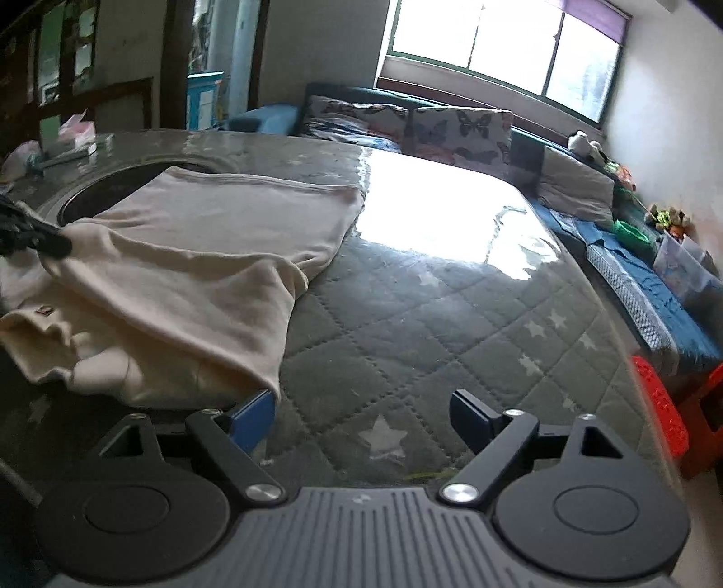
what is distance of the surface at column 636, row 198 to the camera
(A) 330 centimetres (B) 173 centimetres (C) 47 centimetres (D) 90 centimetres
Answer: (B)
what is distance of the surface at column 429, row 29 to the camera
(A) 141 centimetres (B) 277 centimetres (C) 198 centimetres
Answer: (C)
what is distance of the surface at column 324, row 364 to the camera
(A) 9 centimetres (B) 20 centimetres (C) 4 centimetres
Answer: (B)
what is distance of the surface at column 270, row 363 to the camera
(A) 30 centimetres (B) 51 centimetres (C) 18 centimetres (D) 86 centimetres
Answer: (C)
